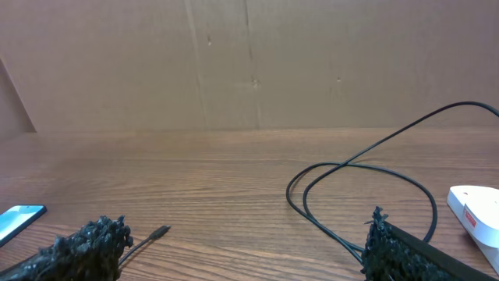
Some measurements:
Counting only the direction the gripper points, the white adapter is ahead of the jaw tips by 18.2 cm.
Relative to the end effector, the white adapter falls on the right.
